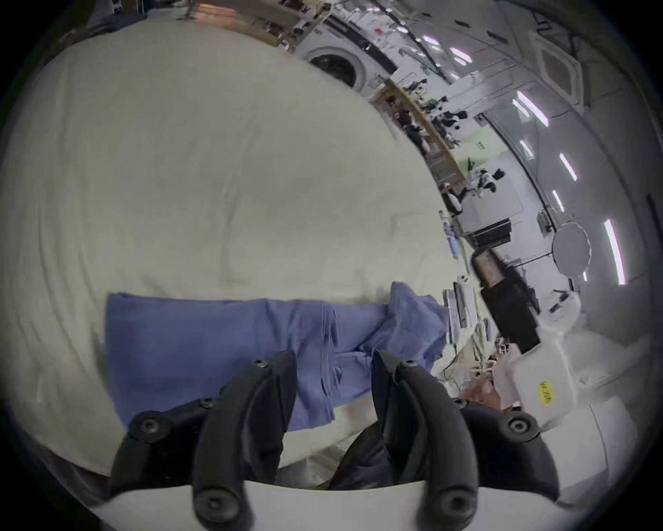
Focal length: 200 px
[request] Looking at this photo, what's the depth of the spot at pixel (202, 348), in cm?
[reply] 12.0 cm
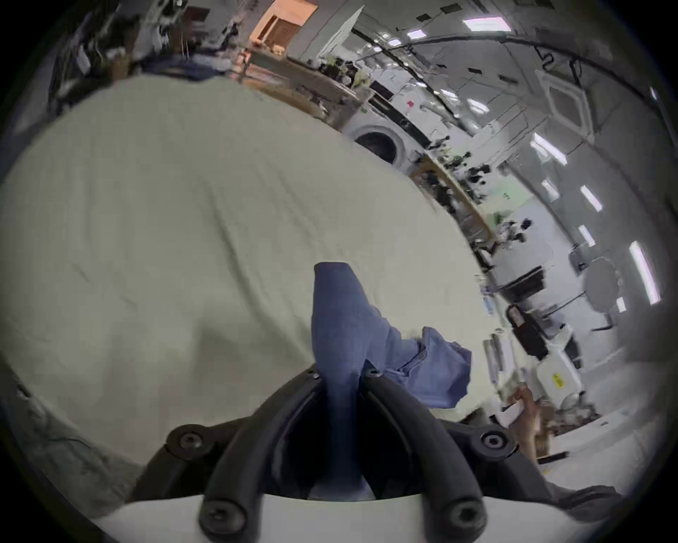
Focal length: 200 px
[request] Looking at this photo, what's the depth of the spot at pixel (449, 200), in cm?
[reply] 386.5 cm
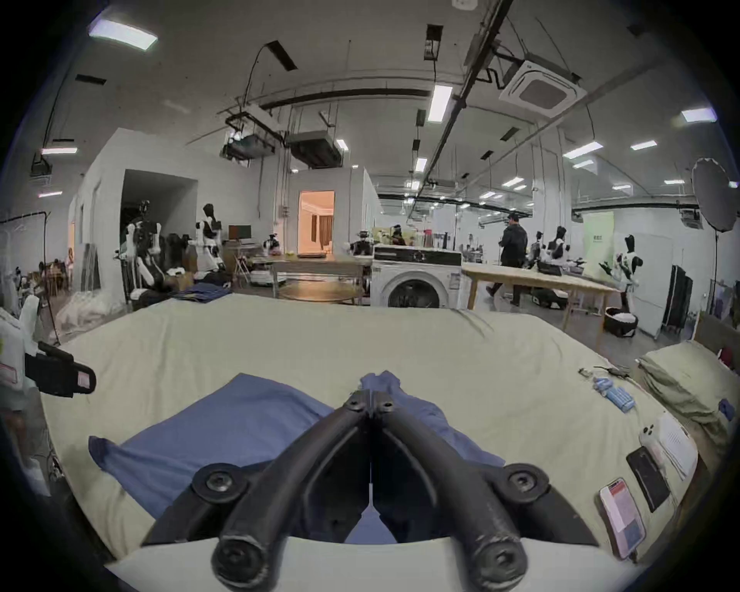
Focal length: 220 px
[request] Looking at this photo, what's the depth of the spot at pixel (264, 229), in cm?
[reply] 558.0 cm
